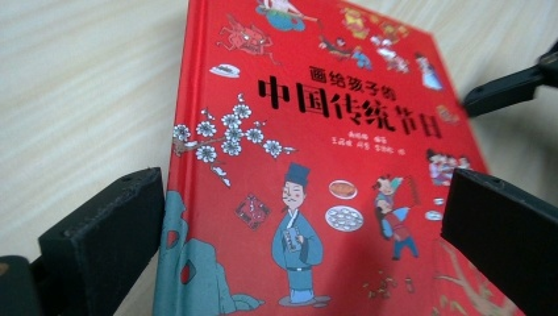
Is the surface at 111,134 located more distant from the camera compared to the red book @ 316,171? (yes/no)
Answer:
yes
